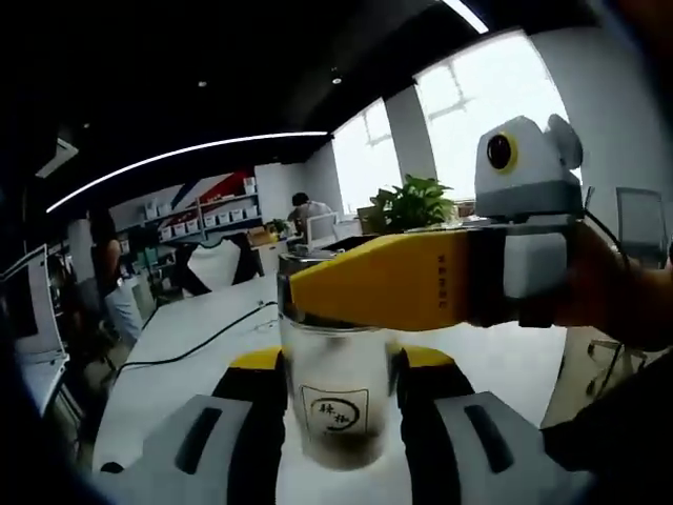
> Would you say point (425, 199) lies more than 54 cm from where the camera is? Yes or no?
yes
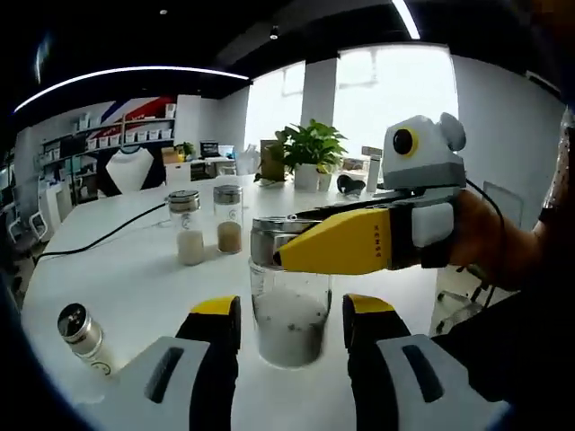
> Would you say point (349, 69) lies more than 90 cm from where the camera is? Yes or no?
yes
